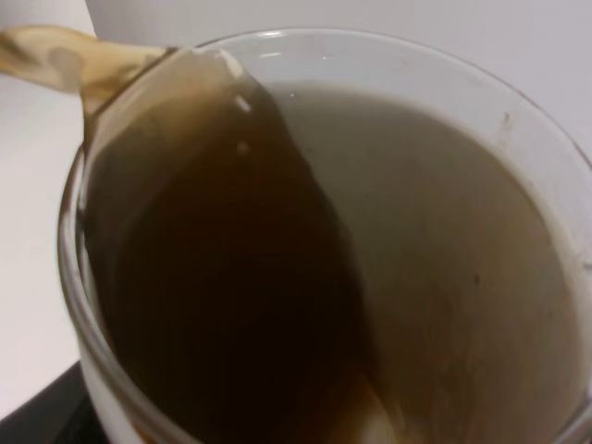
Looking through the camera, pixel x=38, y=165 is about 23.3 cm away.
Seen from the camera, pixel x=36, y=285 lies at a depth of 23.3 cm.
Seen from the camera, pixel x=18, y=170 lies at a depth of 22.6 cm.
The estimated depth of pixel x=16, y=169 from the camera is 22.5 cm.
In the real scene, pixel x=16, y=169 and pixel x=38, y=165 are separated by 1.0 cm, point to point.
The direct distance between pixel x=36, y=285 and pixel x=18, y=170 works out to 4.7 cm.
